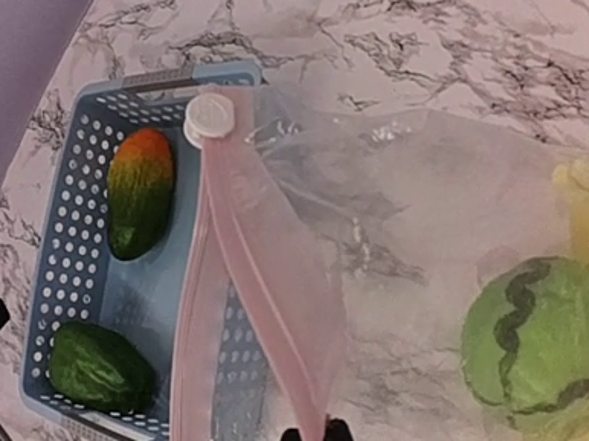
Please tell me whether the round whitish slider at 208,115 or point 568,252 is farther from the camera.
Point 568,252.
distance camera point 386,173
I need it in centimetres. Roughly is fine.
39 cm.
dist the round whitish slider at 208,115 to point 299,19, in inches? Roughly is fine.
14 in.
